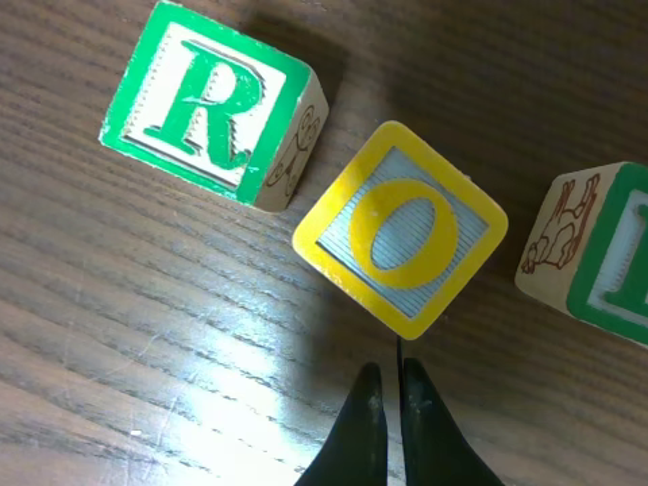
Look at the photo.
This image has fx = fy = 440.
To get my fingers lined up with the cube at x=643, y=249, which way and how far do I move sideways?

Right: 1.9 inches

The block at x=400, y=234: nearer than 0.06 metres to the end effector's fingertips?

Yes

